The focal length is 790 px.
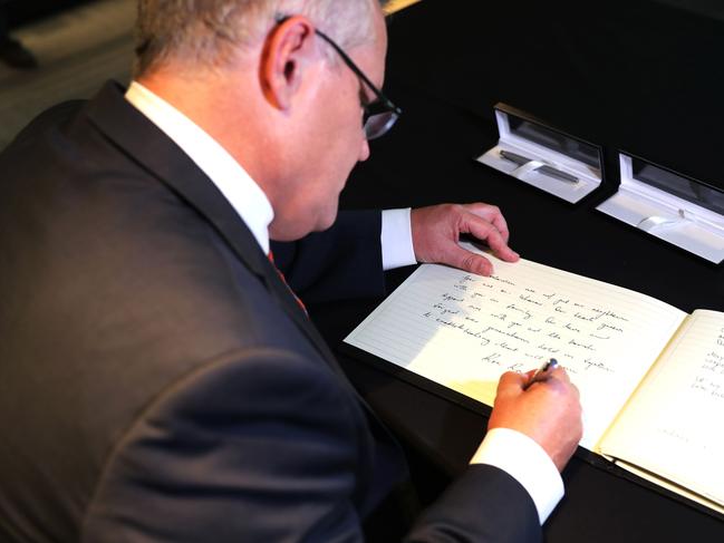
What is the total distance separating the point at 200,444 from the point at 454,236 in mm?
683

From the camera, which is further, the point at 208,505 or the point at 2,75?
the point at 2,75

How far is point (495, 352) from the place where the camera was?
1068mm

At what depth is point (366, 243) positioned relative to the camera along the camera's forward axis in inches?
49.7

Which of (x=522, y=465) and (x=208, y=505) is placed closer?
(x=208, y=505)

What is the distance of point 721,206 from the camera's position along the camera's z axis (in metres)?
1.23

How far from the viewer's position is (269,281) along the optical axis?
0.82 meters

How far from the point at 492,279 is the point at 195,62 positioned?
0.58 m

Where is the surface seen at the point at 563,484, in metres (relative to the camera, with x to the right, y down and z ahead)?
(0.23, 0.25, 0.92)

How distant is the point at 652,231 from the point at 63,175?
34.7 inches

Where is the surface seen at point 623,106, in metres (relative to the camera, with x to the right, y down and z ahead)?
(0.51, -0.32, 1.56)

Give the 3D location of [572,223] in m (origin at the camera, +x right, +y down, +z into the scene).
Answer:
(0.35, -0.08, 1.30)

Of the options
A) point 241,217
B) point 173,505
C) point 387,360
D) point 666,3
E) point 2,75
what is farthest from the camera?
point 2,75

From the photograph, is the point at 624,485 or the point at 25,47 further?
the point at 25,47

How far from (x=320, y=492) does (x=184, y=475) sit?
0.15 meters

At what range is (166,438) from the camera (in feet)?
2.12

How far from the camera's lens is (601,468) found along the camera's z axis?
0.93 meters

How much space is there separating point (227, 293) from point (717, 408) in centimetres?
61

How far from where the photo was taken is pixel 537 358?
3.44 ft

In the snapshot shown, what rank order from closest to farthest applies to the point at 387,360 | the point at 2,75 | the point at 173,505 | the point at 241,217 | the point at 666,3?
the point at 173,505, the point at 241,217, the point at 387,360, the point at 666,3, the point at 2,75

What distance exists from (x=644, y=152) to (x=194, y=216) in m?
0.91

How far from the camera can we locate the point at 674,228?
1.26 metres

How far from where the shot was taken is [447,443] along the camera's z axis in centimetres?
98
